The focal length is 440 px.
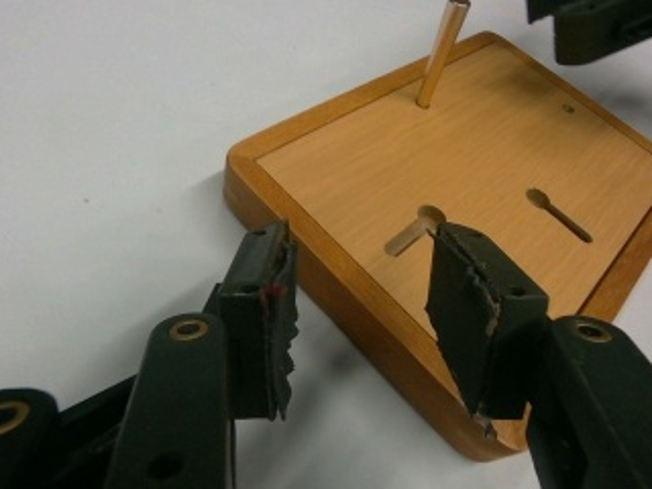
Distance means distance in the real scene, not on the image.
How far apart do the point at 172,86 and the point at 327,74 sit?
0.071 meters

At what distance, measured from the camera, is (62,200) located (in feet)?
0.454

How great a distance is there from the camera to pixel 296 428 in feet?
0.385

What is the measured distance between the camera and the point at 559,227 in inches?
6.07

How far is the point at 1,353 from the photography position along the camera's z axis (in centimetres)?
11.1

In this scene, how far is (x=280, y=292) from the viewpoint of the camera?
3.18 inches

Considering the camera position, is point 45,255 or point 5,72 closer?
point 45,255

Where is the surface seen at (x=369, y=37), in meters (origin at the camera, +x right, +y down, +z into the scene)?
(0.023, -0.109, 0.232)

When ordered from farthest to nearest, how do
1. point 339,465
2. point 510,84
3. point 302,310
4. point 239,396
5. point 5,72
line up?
point 510,84 > point 5,72 > point 302,310 > point 339,465 > point 239,396

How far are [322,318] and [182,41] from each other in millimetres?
143

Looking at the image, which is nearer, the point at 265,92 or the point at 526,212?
the point at 526,212

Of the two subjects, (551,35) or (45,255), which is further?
(551,35)

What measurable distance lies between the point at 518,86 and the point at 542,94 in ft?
0.040

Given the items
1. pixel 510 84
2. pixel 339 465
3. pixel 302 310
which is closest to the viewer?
pixel 339 465

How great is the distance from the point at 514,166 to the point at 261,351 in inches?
5.27

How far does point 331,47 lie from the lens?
0.219 meters

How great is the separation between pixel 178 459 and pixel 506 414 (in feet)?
0.187

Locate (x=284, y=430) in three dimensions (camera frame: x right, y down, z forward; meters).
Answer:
(-0.011, 0.049, 0.116)

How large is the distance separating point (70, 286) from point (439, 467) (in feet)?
0.377

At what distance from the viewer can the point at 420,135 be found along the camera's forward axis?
0.164 meters

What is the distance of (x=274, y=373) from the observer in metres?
0.076

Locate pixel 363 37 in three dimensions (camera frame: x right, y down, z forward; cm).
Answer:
(2.0, -10.9, 23.1)

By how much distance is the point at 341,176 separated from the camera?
5.65 inches
